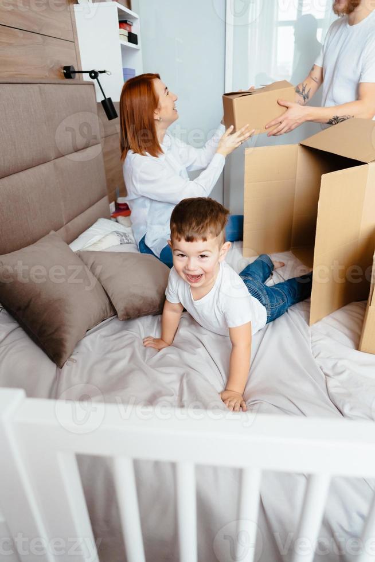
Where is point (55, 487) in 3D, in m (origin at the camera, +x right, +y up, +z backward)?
(-0.13, -0.20, -0.39)

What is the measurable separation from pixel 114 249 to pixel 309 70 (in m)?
2.04

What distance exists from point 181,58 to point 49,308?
8.02ft

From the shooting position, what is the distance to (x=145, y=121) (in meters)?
1.49

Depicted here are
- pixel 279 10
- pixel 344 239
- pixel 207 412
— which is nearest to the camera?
pixel 207 412

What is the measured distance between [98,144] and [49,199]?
613 mm

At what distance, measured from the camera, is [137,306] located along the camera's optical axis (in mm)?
1136

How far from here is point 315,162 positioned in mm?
1571

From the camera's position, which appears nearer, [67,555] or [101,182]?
[67,555]

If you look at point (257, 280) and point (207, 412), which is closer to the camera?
point (207, 412)

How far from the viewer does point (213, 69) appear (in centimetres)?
276

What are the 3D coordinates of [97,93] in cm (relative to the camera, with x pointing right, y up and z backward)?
(-47, 98, -204)

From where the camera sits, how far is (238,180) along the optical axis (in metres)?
3.01

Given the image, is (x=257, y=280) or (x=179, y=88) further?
(x=179, y=88)

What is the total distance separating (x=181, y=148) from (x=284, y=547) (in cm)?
154

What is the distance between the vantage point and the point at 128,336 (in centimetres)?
108

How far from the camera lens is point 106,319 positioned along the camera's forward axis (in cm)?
116

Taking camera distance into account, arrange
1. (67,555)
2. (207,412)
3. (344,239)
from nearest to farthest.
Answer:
1. (207,412)
2. (67,555)
3. (344,239)

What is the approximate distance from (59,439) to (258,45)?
9.58 ft

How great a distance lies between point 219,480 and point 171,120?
1346mm

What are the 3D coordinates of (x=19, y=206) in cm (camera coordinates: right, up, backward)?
(-53, 23, -123)

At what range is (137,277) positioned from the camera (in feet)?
3.85

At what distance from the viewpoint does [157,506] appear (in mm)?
670
